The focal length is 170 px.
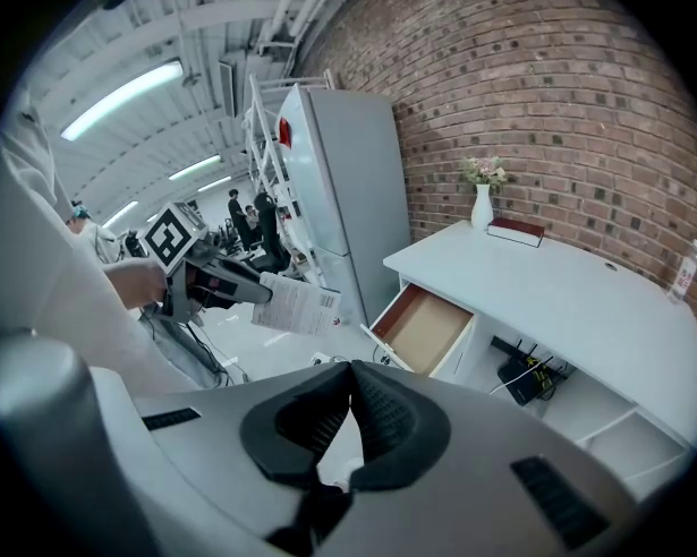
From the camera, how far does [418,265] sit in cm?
57.5

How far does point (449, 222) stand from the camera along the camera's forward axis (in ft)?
3.147

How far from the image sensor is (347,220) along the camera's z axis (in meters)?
0.904

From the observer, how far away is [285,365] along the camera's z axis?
1.287 metres

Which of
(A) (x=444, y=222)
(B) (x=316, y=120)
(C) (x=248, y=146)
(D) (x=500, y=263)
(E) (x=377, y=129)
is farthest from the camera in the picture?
(C) (x=248, y=146)

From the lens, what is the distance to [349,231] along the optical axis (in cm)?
93.8

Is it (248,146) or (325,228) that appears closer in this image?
(325,228)

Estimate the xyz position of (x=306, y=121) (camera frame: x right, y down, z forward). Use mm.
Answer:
(-192, -711, 599)

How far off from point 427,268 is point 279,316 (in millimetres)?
481

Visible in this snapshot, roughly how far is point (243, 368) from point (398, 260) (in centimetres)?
160.6

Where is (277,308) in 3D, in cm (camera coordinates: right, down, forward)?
(-11.2, 4.8, 25.6)

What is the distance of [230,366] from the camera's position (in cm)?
135.8

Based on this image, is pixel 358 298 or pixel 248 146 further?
pixel 248 146

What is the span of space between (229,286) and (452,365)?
713 mm

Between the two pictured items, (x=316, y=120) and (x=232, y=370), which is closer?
(x=316, y=120)

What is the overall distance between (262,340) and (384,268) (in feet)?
4.537

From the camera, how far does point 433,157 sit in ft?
2.705

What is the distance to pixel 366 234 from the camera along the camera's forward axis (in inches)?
39.68

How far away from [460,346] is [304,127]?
3.652 feet

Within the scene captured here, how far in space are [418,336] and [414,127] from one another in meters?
1.180

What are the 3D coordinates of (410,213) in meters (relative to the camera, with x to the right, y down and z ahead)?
(0.469, -0.490, 1.195)

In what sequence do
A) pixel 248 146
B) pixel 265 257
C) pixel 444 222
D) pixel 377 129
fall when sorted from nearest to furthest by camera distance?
pixel 377 129, pixel 444 222, pixel 265 257, pixel 248 146

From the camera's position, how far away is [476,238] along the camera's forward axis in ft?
2.096
